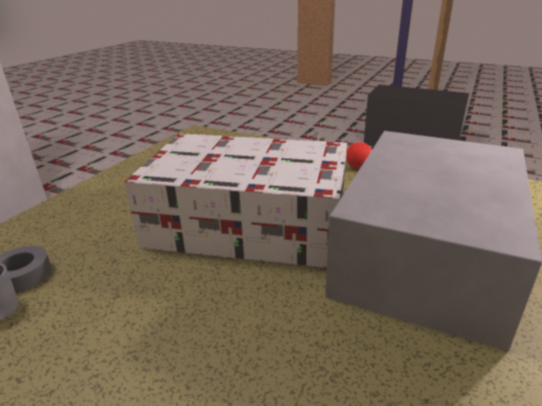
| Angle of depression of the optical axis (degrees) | 30° |
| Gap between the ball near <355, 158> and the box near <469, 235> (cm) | 7 cm |
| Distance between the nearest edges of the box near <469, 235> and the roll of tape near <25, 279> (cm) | 30 cm |
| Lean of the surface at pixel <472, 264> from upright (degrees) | 0° |
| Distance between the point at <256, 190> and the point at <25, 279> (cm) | 25 cm |
